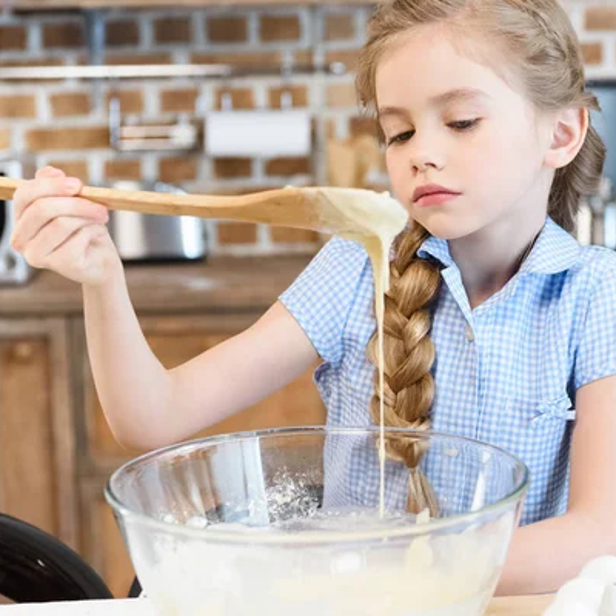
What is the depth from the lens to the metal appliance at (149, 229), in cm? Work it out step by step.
Opposite edges: (109, 223), (205, 223)
Real size across the line of sight ≈ 23.8 cm
Size in pixels = 205 - 109 = 96 px
Focal length ≈ 1150 px
Depth = focal length · real size / size in pixels = 1150 · 23.8 / 96 = 285.1 cm
